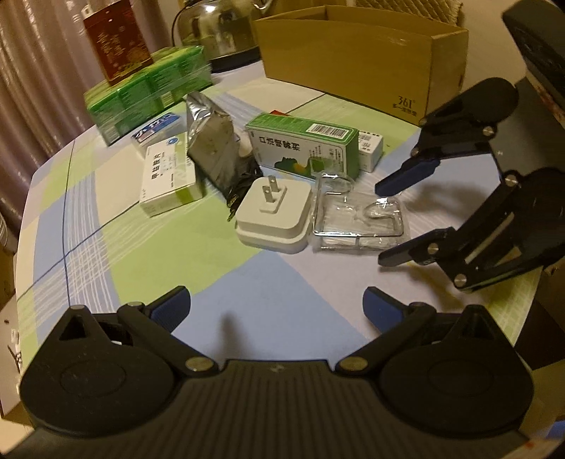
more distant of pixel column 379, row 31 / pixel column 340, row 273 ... pixel column 379, row 31
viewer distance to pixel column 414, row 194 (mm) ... 224
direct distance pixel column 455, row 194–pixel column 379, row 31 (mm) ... 208
